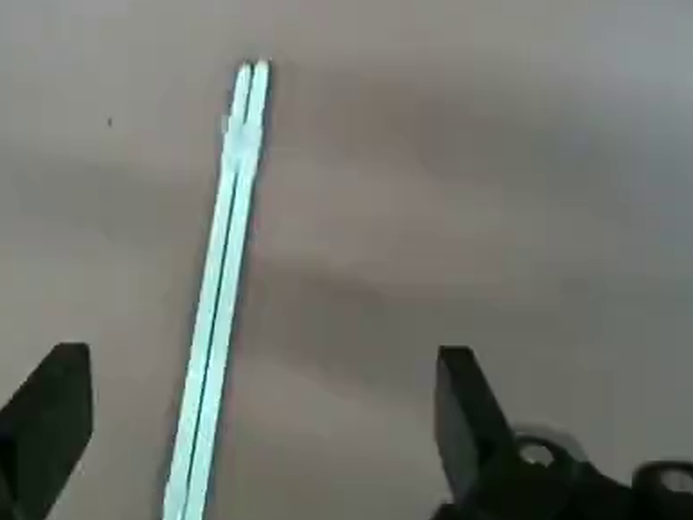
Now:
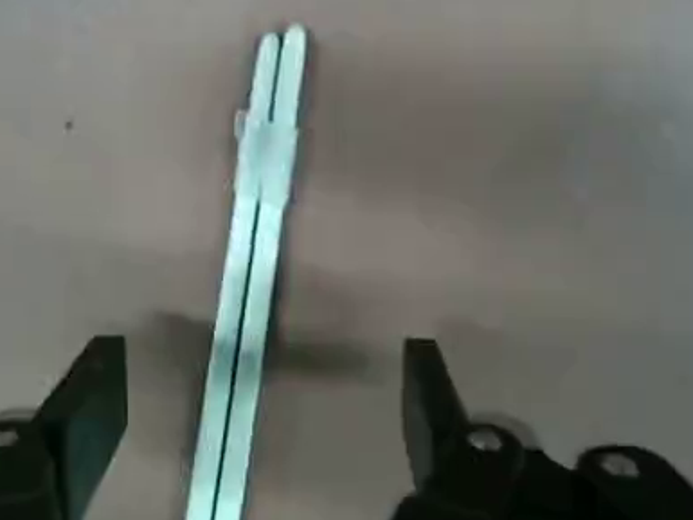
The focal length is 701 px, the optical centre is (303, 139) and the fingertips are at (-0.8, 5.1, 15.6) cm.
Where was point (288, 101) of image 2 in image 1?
[257, 109]
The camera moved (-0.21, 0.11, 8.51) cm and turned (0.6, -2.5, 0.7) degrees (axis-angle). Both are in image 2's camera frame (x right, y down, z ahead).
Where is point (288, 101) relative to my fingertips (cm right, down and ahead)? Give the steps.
Same point in image 1: (257, 109)
Lens distortion: small
Without the rotation = (257, 109) rotated by (-0.6, 2.5, -0.7) degrees = (287, 117)
Shift in y = 117 - 101 = 16 px
Pixels from centre = 117 - 139 = -22 px
Depth = (focal length * move down - pixels from centre * move ahead) / shift = (701 * 0.11 - (-22) * 8.51) / 16 = (77.11 - (-187.22)) / 16 = 264.33 / 16 = 16.5 cm
Right of the camera = (x - centre x) * depth / focal length = (288 - 303) * 16.5 / 701 = -0.4 cm
Down from the camera = (y - centre y) * depth / focal length = (101 - 139) * 16.5 / 701 = -0.9 cm
Offset = (right, down, depth) - fingertips = (-0.4, -0.9, 16.5) - (-0.8, 5.1, 15.6) = (0.4, -6.0, 0.9) cm
Between the fingers? no
